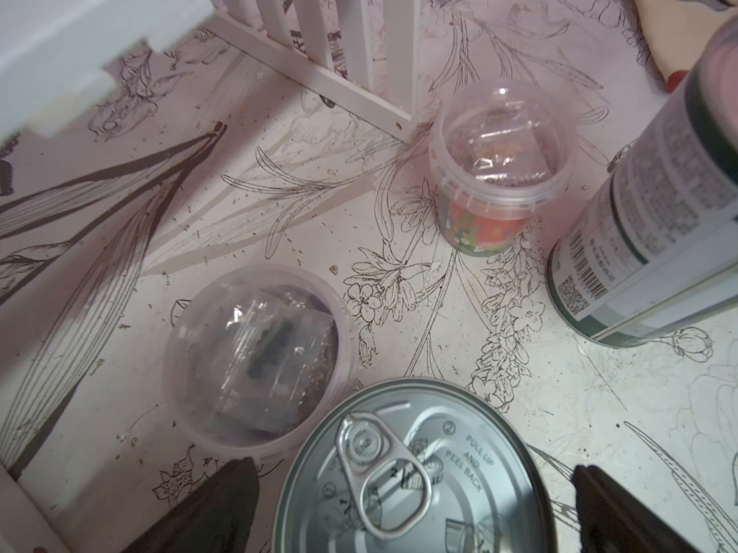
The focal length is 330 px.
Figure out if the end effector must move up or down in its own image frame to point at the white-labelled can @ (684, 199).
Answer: up
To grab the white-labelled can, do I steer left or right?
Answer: right
